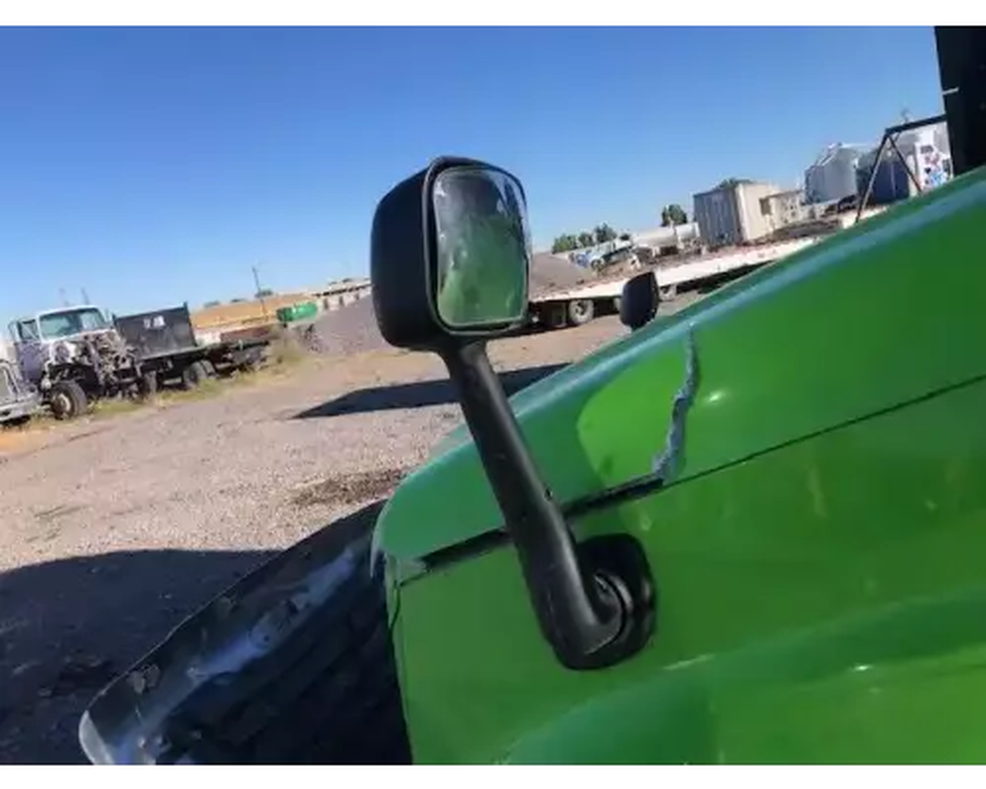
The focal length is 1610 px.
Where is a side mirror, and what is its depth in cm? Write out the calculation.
Location: (454, 320)
Edge pixels: (419, 174), (608, 663)
Size in pixels = √((608 - 419)² + (663 - 174)²) = 524 px
Physical size ≈ 60.4 cm
Depth = focal length · physical size / size in pixels = 1610 · 60.4 / 524 = 185.6 cm
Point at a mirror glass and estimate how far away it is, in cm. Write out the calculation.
Location: (480, 247)
Edge pixels: (474, 166), (484, 324)
Size in pixels = √((484 - 474)² + (324 - 166)²) = 158 px
Physical size ≈ 18.1 cm
Depth = focal length · physical size / size in pixels = 1610 · 18.1 / 158 = 184.4 cm
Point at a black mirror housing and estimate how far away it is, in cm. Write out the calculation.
Location: (421, 263)
Edge pixels: (421, 170), (421, 350)
Size in pixels = 350 - 170 = 180 px
Physical size ≈ 19.9 cm
Depth = focal length · physical size / size in pixels = 1610 · 19.9 / 180 = 178.0 cm
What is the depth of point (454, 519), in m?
2.16
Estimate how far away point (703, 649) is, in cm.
193.9
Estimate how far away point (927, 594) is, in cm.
185.3
